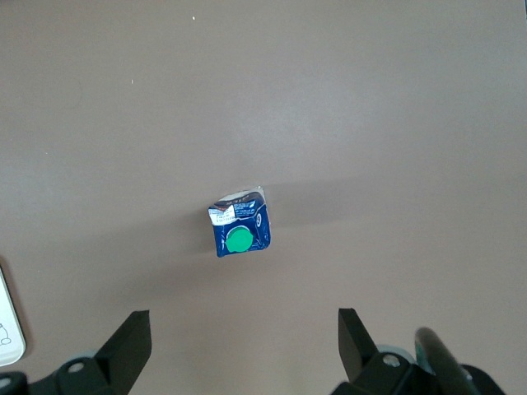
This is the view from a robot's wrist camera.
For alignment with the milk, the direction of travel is left.
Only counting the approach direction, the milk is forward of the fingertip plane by 9 in.
